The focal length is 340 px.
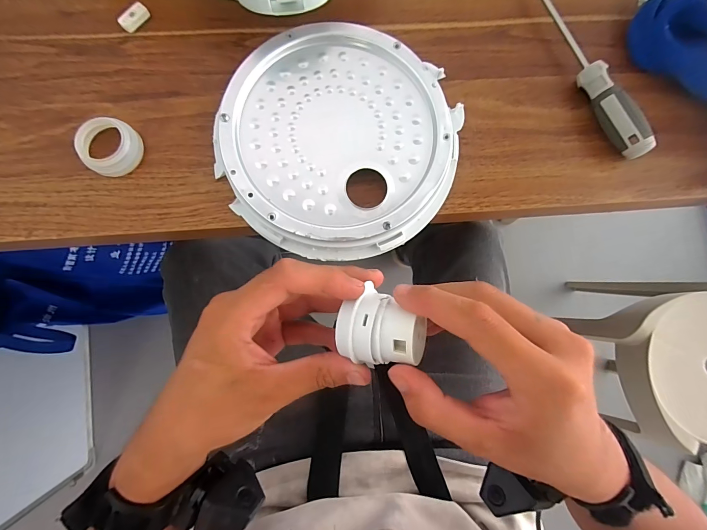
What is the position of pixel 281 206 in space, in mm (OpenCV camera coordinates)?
(-56, -46, 269)

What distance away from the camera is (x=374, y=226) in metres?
0.27

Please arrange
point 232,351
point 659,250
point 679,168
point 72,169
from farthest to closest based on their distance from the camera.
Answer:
1. point 659,250
2. point 679,168
3. point 72,169
4. point 232,351

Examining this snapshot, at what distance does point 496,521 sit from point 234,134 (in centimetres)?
46.1

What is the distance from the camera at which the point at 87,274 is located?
74.2 centimetres

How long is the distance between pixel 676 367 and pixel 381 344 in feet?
2.23

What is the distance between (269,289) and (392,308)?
0.06m

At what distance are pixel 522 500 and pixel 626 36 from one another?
0.41 meters

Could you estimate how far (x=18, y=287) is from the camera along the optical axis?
2.163 ft

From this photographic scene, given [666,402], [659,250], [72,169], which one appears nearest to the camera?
[72,169]

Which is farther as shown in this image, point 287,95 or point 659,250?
point 659,250

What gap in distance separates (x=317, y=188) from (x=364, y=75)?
4.22 inches

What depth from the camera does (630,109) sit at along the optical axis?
0.947 feet

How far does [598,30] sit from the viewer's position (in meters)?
0.33

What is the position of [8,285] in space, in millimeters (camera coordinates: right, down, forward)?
(-644, 38, 645)

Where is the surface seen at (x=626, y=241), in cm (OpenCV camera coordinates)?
(81.1, -7.1, 102.4)

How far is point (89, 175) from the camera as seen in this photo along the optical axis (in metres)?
0.28

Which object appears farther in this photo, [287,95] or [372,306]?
[287,95]

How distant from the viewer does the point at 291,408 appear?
1.336 ft

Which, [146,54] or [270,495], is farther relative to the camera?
[270,495]

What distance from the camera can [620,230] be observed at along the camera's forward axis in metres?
1.02

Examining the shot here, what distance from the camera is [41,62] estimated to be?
0.29m

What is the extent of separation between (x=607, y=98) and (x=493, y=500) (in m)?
0.33
